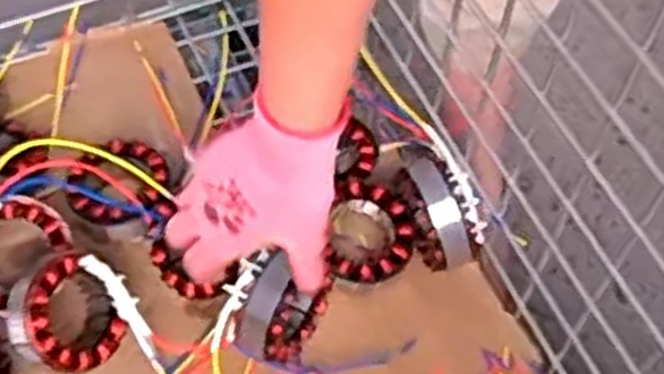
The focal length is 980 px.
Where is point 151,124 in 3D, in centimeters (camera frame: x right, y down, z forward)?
(-16.1, -5.5, 85.8)

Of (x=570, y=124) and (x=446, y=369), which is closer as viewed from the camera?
(x=570, y=124)

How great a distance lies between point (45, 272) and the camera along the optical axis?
691 mm

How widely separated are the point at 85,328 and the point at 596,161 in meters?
0.403

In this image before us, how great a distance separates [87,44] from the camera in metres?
0.891

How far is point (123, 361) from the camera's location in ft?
2.402

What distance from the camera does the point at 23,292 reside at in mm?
696

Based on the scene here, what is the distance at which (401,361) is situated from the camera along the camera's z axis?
76.7cm

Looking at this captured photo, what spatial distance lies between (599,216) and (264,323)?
24.1cm

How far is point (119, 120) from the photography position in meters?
0.860

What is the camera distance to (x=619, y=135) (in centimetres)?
54.3

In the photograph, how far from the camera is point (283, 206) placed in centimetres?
55.4

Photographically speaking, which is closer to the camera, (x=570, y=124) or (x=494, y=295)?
(x=570, y=124)

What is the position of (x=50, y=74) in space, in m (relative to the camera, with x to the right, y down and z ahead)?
(-0.254, -0.101, 0.859)

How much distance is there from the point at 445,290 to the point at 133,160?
27.2 cm

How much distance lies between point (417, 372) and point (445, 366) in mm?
22

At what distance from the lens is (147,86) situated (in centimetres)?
88.3

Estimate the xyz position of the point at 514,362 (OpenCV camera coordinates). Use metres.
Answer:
(0.135, 0.130, 0.763)

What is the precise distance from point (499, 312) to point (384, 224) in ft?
0.364

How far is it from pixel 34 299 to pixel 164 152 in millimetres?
194
